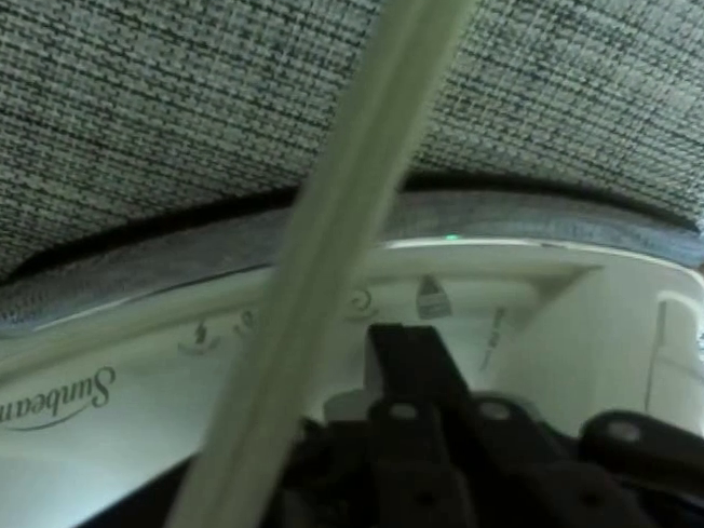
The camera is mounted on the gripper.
how far is it the surface at 28,284 to the surface at 350,400
A rough figure will do. Don't use digits.
eight centimetres
how far is it the surface at 149,192 to the surface at 550,240
A rough figure will do. Don't use digits.
ten centimetres
how far is it the surface at 80,380 to the surface at 23,15
A rough figure will do. Don't use digits.
eight centimetres
What's the depth to the surface at 149,192? A rough figure will do. Don't use digits.
twenty centimetres
Tell me which of the surface at 266,186 and the surface at 80,380 is more distant from the lens.
the surface at 266,186
